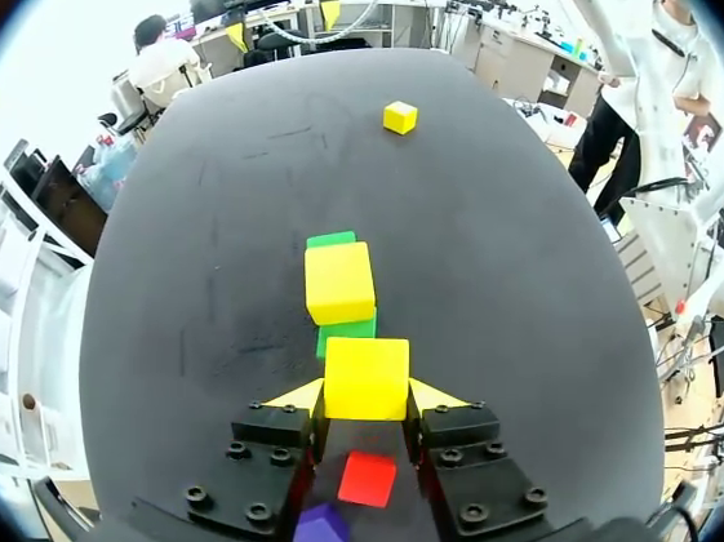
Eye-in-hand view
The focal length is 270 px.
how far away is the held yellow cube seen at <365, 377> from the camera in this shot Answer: About 0.099 m from the camera.
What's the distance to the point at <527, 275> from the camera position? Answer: It's roughly 0.222 m from the lens.
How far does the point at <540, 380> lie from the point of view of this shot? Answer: Maybe 0.177 m.
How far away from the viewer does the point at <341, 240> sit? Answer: Roughly 0.167 m from the viewpoint.
